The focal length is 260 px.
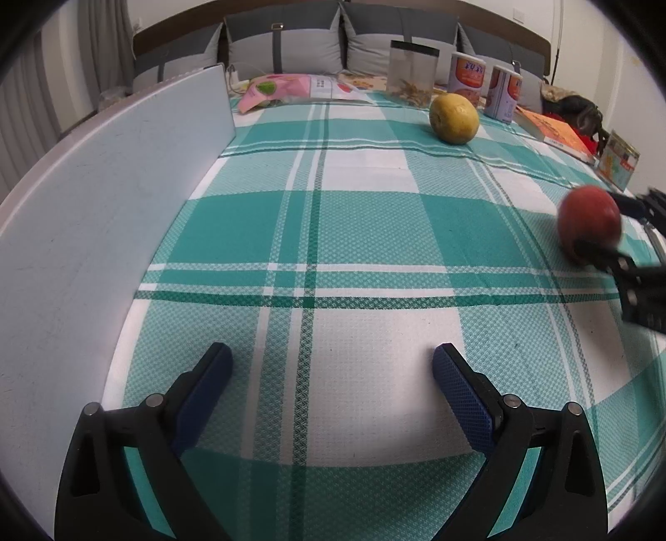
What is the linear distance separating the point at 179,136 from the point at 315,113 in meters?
0.22

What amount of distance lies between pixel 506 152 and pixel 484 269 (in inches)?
9.71

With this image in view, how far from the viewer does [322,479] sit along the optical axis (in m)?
0.08

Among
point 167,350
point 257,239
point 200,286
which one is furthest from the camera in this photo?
point 257,239

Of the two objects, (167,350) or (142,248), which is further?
(142,248)

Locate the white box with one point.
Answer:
(96, 208)

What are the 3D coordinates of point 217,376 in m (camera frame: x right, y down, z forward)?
(-0.046, 0.041, 0.093)

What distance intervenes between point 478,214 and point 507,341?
0.11 meters

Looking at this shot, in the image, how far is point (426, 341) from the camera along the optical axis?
11.6 centimetres

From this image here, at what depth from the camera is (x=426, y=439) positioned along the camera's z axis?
0.09 m

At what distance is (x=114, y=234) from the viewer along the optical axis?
112mm

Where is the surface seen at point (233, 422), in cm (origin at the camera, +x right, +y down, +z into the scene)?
(-4.3, 6.5, 9.5)

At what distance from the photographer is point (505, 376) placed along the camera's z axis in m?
0.10

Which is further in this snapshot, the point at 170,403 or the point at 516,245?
the point at 516,245

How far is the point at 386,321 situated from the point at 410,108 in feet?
1.24

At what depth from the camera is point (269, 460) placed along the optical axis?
0.09m

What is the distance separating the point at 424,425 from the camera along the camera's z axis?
92 mm

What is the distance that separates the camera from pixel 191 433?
0.06 meters
